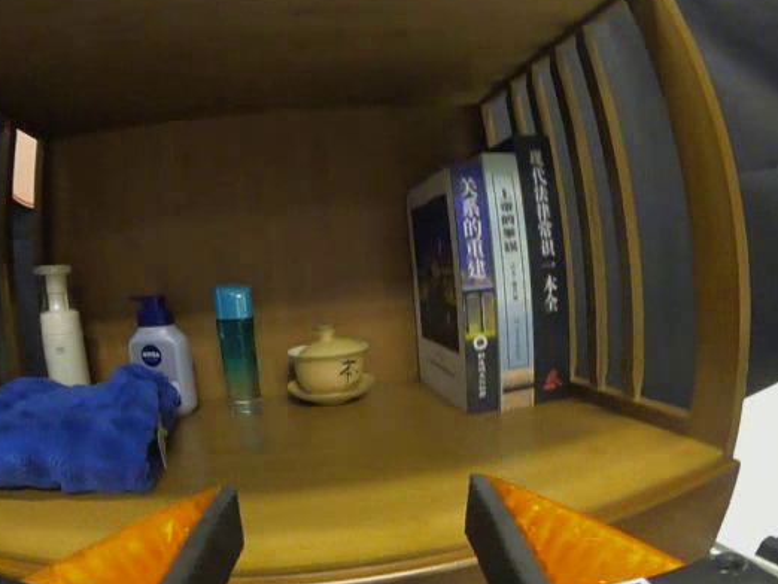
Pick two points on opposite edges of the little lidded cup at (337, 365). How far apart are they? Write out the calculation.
Actual span: about 7.9 cm
Edge pixels: (288, 365), (365, 365)
Apparent span = 365 - 288 = 77 px
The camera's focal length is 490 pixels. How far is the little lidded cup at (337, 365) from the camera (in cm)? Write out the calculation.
Distance from the camera = focal length * actual span / apparent span = 490 * 7.9 / 77 = 50.3 cm
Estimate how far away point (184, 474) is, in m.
0.317
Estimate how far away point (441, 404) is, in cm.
45.5
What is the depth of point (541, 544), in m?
0.100
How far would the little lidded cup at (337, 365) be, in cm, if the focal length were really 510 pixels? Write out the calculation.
Distance from the camera = focal length * actual span / apparent span = 510 * 7.9 / 77 = 52.3 cm
